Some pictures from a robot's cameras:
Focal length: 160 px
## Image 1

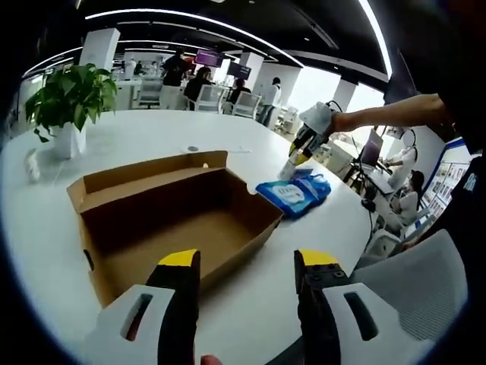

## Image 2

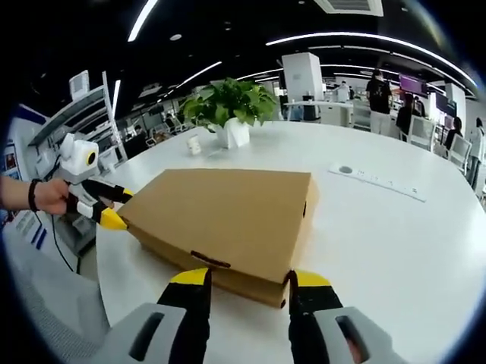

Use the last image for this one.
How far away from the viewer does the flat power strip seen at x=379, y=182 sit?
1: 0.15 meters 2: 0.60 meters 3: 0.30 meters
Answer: 3: 0.30 meters
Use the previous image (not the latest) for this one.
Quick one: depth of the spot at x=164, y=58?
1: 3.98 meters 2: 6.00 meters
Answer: 1: 3.98 meters
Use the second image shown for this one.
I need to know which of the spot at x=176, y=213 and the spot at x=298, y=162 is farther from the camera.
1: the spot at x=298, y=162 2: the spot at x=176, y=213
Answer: 1: the spot at x=298, y=162
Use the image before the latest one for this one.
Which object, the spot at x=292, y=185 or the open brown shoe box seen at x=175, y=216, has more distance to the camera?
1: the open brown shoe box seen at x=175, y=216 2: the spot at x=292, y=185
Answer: 2: the spot at x=292, y=185
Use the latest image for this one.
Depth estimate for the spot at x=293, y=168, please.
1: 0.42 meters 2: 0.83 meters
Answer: 1: 0.42 meters
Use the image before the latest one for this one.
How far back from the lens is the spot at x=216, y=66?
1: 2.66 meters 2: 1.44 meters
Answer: 1: 2.66 meters
